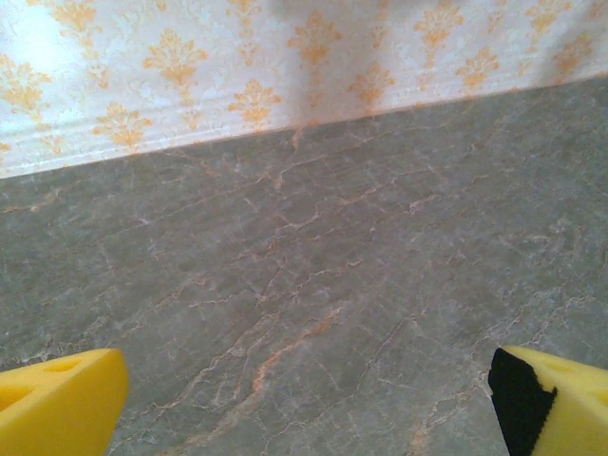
Measured from the camera, the spot at 111,151 is 41.2 centimeters away.
A string stretched from the spot at 400,376 to the spot at 463,100 would measure 38.1 centimeters.
Relative to the camera, the spot at 85,215 sits at a depth of 36.5 centimeters.
